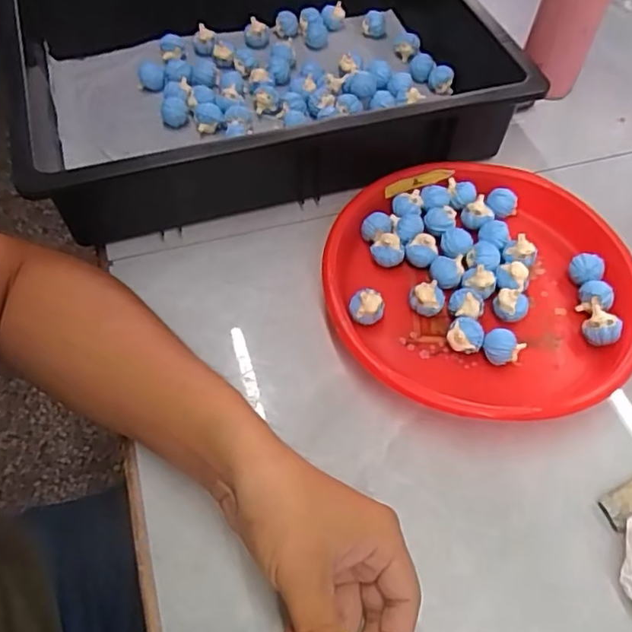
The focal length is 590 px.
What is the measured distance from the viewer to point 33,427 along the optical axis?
3.872 ft

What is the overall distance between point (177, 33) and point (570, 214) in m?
0.454

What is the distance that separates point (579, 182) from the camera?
1.938 ft

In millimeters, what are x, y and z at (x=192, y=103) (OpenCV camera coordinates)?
(-123, -213, 589)

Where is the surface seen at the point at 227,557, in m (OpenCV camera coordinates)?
(-0.056, 0.153, 0.378)

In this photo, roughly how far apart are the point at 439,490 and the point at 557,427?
0.099 meters

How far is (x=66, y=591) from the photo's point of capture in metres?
0.521

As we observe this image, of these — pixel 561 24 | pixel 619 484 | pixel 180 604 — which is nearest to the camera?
pixel 180 604

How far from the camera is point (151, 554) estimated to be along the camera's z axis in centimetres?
38.4

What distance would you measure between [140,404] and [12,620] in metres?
0.200

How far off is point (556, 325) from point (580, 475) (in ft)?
0.406

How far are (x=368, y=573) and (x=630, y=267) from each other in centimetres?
32.1

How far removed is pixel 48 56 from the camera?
2.023 feet

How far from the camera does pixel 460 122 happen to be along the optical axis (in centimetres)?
50.8

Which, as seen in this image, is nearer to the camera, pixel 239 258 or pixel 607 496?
pixel 607 496

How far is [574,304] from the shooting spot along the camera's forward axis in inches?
19.12

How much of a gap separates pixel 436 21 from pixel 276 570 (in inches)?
23.50

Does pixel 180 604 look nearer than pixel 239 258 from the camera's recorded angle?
Yes

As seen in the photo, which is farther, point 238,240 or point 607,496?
point 238,240

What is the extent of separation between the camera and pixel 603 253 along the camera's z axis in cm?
48.6

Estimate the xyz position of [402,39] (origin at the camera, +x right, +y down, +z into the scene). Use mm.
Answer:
(98, -311, 655)

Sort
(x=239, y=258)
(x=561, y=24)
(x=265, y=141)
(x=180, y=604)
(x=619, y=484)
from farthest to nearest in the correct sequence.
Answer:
(x=561, y=24), (x=239, y=258), (x=265, y=141), (x=619, y=484), (x=180, y=604)

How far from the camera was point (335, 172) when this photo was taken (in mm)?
553
